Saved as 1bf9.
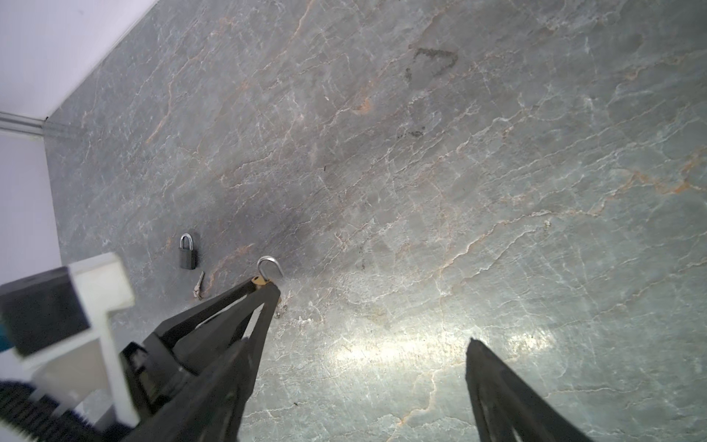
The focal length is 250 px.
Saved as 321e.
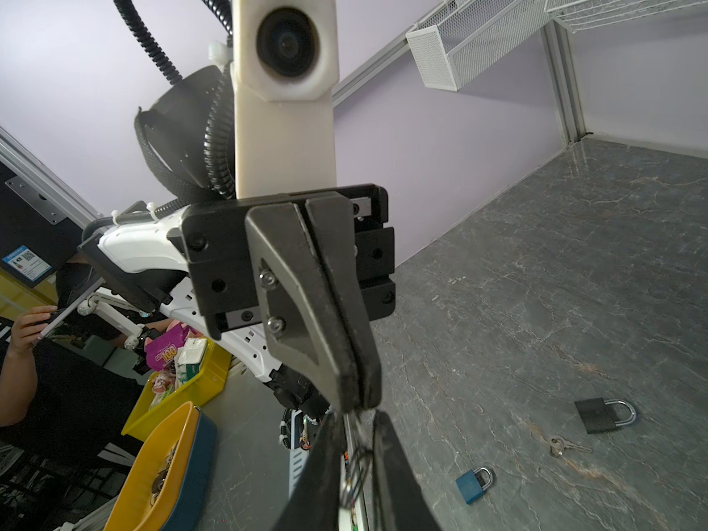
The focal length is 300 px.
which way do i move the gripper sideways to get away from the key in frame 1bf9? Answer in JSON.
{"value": "right"}
